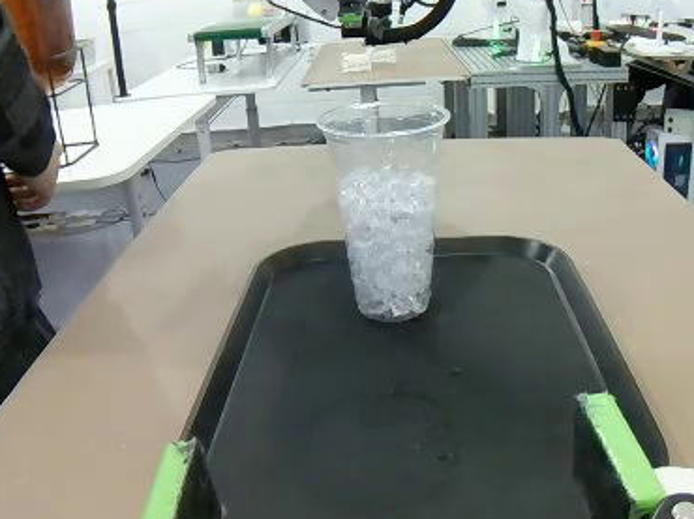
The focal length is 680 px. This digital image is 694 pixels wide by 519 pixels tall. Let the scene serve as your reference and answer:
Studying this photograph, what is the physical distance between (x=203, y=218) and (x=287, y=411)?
356 mm

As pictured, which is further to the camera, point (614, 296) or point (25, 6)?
point (25, 6)

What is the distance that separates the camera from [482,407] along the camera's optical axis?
400 millimetres

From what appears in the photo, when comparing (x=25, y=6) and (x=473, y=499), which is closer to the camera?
(x=473, y=499)

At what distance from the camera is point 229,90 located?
2.21 meters

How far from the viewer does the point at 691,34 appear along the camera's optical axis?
7.744ft

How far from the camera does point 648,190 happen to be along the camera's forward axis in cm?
70.3

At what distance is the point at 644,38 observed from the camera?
233.7 cm

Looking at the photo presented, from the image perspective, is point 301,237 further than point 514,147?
No

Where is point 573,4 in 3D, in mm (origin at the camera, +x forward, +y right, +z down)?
(3156, 1146, -1290)

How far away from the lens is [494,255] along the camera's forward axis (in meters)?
0.58

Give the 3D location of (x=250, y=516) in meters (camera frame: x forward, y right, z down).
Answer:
(0.334, -0.050, 0.134)

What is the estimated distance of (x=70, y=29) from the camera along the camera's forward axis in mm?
980

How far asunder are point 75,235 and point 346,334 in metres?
3.06

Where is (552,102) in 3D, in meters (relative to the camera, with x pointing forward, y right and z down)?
(2.377, 0.755, -0.576)

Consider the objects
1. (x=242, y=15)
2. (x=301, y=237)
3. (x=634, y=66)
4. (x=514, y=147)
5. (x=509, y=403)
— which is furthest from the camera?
(x=242, y=15)

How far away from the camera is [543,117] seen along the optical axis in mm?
2442

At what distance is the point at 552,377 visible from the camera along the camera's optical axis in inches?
16.60

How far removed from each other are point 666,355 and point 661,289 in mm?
97

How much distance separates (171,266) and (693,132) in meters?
2.40

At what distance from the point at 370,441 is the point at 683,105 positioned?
264.6cm

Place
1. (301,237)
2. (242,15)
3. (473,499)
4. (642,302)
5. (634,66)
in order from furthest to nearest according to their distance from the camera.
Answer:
1. (242,15)
2. (634,66)
3. (301,237)
4. (642,302)
5. (473,499)

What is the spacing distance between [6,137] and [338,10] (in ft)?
1.13
